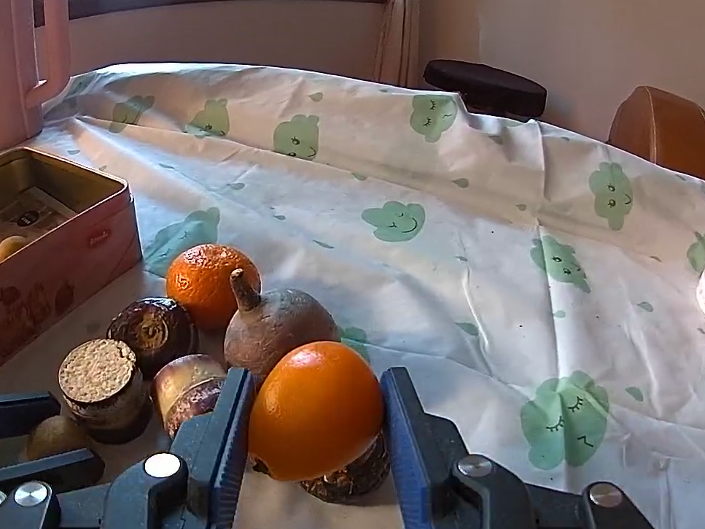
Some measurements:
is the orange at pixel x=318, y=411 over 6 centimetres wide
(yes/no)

No.

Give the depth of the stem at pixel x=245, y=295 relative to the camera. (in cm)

The camera is 17 centimetres from the stem at pixel x=245, y=295.

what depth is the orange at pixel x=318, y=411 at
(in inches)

4 inches from the camera.

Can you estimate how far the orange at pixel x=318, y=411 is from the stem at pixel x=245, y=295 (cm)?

Estimated: 8 centimetres.

